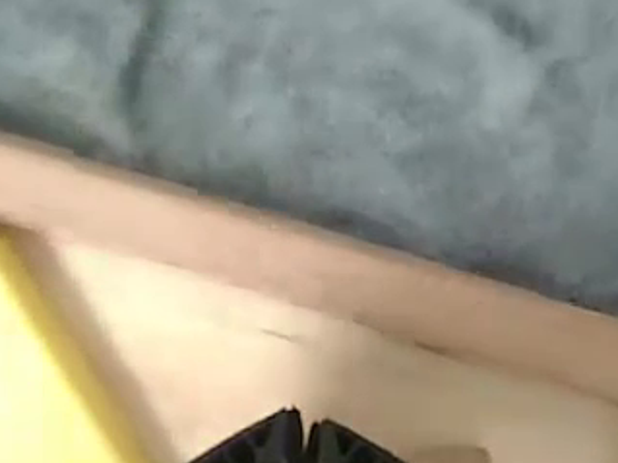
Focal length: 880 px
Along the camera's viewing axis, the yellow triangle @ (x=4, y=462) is 12.9cm out.
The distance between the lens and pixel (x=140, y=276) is 12.8cm.
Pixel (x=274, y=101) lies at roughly 12.6cm from the camera.
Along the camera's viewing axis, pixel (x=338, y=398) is 13.0cm out.
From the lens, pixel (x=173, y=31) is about 12.5cm away.
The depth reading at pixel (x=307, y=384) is 13.0cm.
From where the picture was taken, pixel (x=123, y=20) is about 12.5cm away.
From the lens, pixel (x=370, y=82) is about 12.5cm away.
